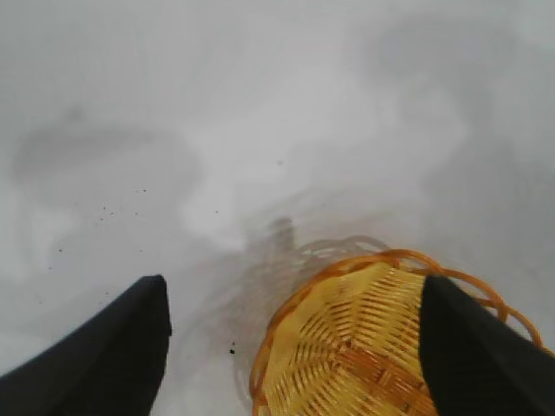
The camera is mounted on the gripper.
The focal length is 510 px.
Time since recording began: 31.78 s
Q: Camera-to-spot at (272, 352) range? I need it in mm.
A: 228 millimetres
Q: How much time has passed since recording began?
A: 31.78 s
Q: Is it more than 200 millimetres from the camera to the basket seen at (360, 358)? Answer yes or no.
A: yes
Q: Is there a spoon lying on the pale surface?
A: No, there isn't.
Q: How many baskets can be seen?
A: There is one basket in view.
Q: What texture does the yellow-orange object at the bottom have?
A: It has a woven, wicker-like texture.
